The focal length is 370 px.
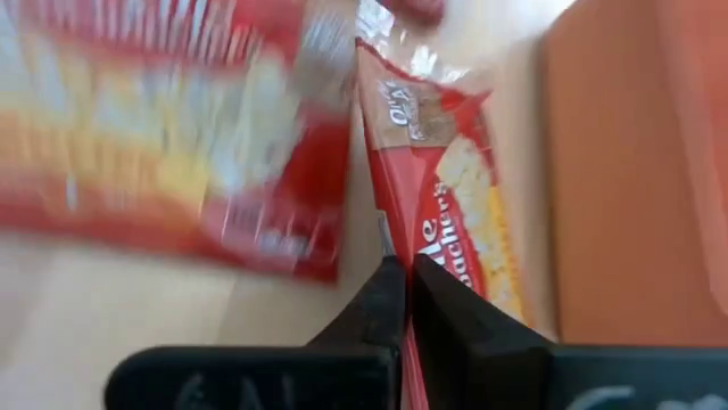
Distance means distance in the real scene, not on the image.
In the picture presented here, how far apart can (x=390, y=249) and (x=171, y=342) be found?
6.8 centimetres

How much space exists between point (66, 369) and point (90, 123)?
64mm

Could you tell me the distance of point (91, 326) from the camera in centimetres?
9.6

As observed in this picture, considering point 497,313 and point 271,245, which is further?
point 271,245

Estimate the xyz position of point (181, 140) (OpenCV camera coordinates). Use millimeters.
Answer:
(-56, -20, 112)

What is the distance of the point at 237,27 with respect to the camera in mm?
126

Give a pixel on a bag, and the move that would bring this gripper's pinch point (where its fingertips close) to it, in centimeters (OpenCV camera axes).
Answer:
(455, 216), offset (1.9, -1.5, 1.5)

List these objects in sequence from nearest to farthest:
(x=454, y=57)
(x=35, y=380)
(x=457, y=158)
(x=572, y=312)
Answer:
(x=35, y=380) < (x=457, y=158) < (x=572, y=312) < (x=454, y=57)

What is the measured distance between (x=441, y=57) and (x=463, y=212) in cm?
9.7

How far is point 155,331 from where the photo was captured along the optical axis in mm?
103

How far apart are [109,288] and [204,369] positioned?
8.4 cm

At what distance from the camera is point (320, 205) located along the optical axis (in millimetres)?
132

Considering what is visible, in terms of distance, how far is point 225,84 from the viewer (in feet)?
0.399

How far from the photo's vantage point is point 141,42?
10.9 centimetres

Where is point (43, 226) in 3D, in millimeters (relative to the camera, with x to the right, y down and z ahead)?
(-83, 5, 93)

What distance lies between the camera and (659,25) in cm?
14.2

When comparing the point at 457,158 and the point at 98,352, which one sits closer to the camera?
the point at 98,352

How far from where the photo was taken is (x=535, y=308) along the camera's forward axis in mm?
179
